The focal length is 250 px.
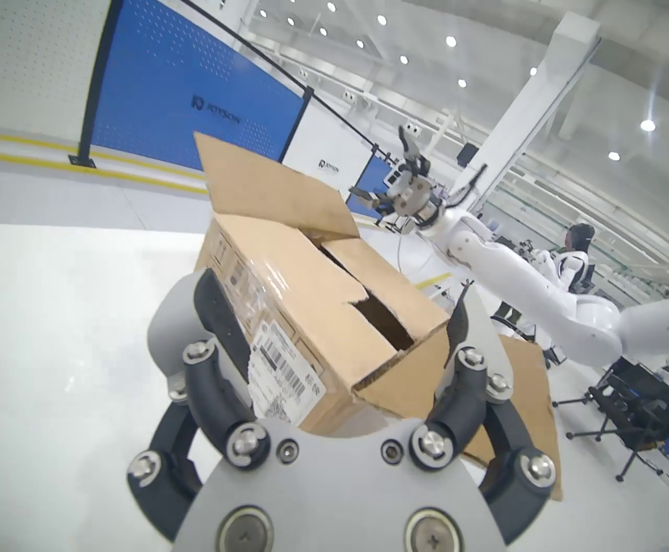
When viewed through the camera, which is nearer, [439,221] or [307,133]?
[439,221]

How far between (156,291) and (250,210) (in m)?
0.188

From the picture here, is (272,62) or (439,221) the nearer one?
(439,221)

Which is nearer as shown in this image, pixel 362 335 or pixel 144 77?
pixel 362 335

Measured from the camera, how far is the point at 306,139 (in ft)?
8.320

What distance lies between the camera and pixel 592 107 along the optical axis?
5.103m

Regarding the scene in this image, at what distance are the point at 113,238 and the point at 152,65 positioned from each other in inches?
71.51

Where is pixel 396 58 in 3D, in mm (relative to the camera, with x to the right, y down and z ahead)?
(1623, -6582, 7263)

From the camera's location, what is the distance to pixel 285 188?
0.389 metres

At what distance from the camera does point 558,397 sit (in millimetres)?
2576

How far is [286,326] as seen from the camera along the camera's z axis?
0.698ft

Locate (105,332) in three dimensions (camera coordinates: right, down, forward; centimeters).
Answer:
(-26.9, 6.5, 26.9)

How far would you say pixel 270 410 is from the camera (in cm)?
24.1

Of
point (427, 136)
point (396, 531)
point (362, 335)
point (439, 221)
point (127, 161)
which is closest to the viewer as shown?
point (396, 531)

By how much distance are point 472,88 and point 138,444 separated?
29.267 feet

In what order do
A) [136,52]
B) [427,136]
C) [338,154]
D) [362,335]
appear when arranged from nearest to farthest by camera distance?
[362,335] → [136,52] → [338,154] → [427,136]

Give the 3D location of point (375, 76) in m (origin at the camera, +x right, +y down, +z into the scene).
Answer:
(1.028, -6.267, 7.593)

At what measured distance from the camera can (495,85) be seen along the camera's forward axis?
6089 mm

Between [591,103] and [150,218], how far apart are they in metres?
8.562

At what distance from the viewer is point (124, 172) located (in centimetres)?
162.6

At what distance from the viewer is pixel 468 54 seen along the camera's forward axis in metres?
6.162

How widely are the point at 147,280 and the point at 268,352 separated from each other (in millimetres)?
260

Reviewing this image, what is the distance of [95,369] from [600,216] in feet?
29.807
